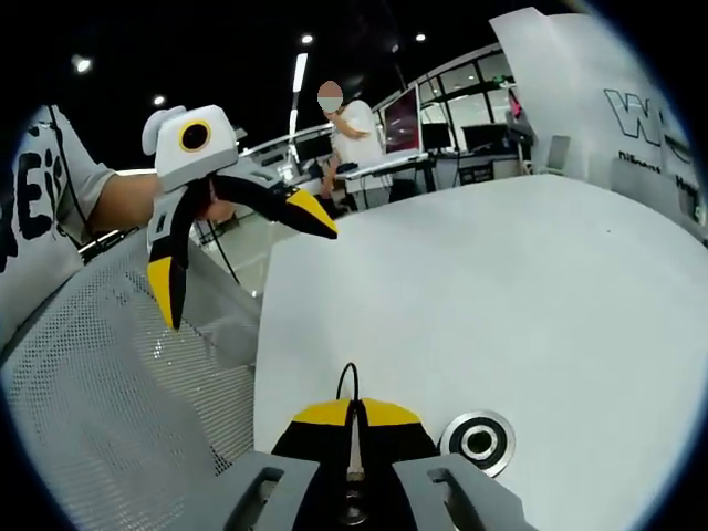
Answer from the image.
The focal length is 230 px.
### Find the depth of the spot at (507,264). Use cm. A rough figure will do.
24cm

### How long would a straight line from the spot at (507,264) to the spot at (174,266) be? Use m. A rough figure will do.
0.32m

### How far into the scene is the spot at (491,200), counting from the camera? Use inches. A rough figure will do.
18in

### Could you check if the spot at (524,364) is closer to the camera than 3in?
No

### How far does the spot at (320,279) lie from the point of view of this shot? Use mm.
322mm

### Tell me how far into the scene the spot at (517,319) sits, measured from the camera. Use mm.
170mm

